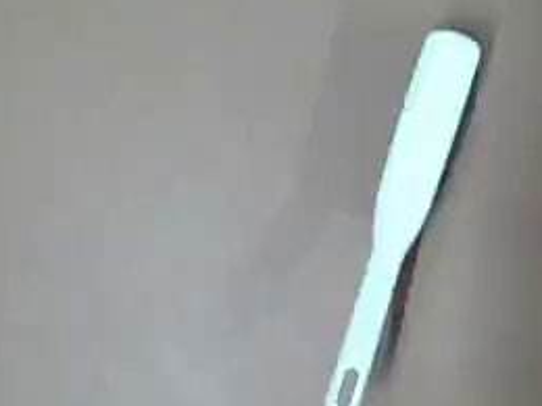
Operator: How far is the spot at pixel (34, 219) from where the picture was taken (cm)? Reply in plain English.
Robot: The z-distance from the camera to the spot at pixel (34, 219) is 63.4 centimetres.
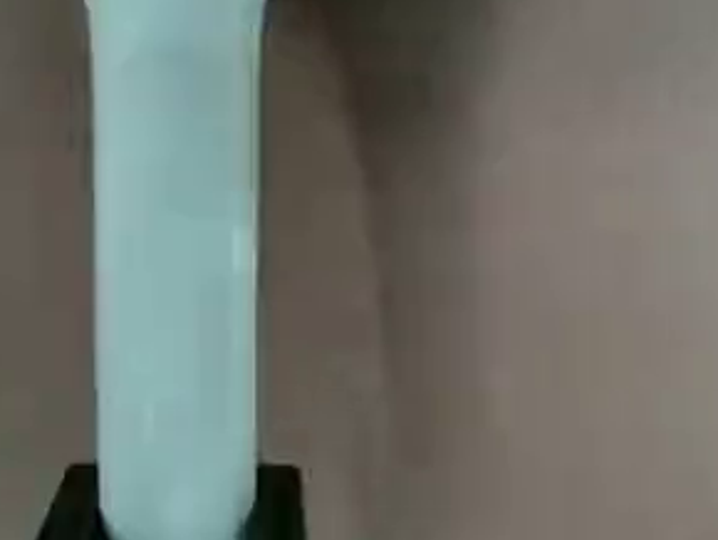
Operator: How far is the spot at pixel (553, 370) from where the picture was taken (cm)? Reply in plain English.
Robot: The z-distance from the camera to the spot at pixel (553, 370) is 25.6 centimetres.
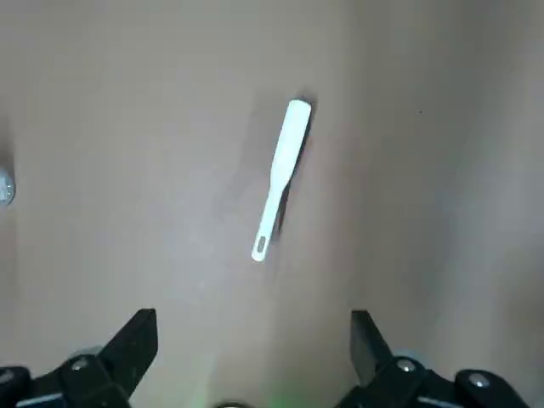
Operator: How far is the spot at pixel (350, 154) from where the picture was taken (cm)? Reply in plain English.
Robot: The z-distance from the camera to the spot at pixel (350, 154) is 59.9 centimetres.
